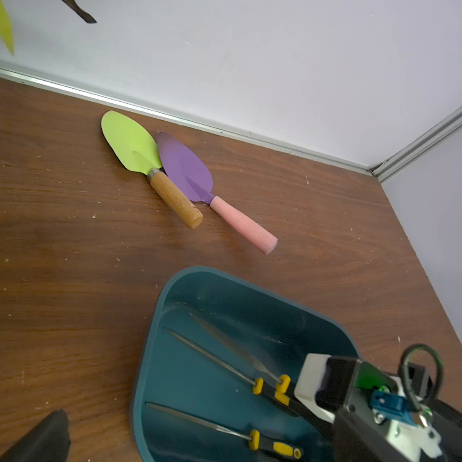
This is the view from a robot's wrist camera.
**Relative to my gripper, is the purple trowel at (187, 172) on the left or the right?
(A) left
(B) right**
(A)

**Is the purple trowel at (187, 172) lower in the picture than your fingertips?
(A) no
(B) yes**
(A)

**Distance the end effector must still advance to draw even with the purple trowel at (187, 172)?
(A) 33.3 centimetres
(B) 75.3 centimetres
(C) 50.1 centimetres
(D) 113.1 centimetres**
(A)

